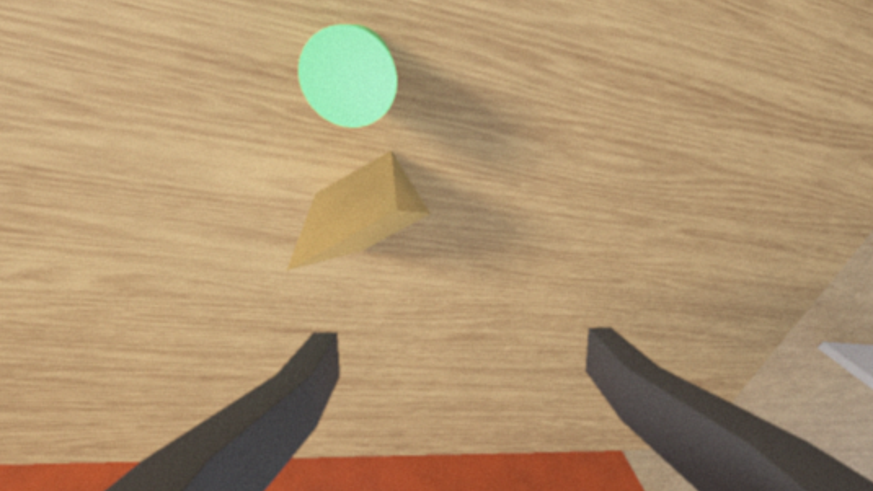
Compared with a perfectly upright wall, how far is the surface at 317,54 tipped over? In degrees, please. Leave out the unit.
90

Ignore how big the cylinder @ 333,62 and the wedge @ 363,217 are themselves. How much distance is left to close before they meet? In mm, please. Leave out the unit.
41

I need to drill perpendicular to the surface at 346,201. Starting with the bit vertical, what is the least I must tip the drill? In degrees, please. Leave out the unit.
90

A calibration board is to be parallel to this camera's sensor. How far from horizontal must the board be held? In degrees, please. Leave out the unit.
31

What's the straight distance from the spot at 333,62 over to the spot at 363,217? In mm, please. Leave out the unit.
80

